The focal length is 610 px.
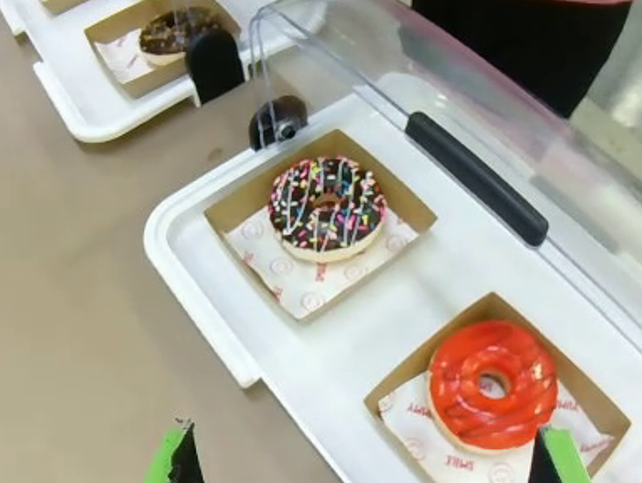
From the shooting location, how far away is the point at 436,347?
1.389 feet

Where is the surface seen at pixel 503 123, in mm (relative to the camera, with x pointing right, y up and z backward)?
(101, 66, -323)

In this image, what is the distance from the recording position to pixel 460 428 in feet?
1.24

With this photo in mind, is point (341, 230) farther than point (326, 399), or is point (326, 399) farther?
point (341, 230)

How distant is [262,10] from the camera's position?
15.50 inches

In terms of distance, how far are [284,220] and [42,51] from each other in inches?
16.94

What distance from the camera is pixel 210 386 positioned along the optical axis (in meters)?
0.44

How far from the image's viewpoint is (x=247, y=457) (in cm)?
41.3

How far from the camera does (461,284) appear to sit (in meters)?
0.47

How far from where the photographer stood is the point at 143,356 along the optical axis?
0.46 metres

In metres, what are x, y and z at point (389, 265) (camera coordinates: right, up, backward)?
(0.055, -0.019, -0.483)

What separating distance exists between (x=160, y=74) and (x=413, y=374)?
0.40 metres

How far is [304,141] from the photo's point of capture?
53.9 cm

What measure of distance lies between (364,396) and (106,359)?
206mm

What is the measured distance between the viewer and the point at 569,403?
1.315 ft

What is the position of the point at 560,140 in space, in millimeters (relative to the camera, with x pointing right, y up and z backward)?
(134, 59, -322)

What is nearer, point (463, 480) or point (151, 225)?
point (463, 480)

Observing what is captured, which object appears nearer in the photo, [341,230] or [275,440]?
[275,440]

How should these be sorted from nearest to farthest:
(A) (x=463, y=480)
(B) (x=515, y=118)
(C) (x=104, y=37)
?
(B) (x=515, y=118) → (A) (x=463, y=480) → (C) (x=104, y=37)

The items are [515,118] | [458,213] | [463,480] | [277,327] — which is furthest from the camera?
[458,213]

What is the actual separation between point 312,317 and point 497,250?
16.2cm

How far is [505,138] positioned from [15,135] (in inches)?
20.77

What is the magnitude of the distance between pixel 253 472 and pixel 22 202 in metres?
0.35
